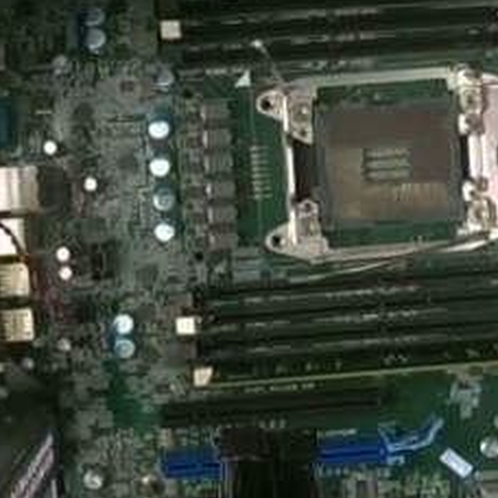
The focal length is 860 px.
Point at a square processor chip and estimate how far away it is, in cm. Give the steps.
Position in the image: (385, 156)
Endpoints: (318, 164), (462, 159)
Size in pixels = √((462 − 318)² + (164 − 159)²) = 144 px
Real size ≈ 5.9 cm
Distance = focal length × real size / size in pixels = 860 × 5.9 / 144 = 35.2 cm
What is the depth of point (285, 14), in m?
0.349
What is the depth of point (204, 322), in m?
0.342
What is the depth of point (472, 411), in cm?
35.6
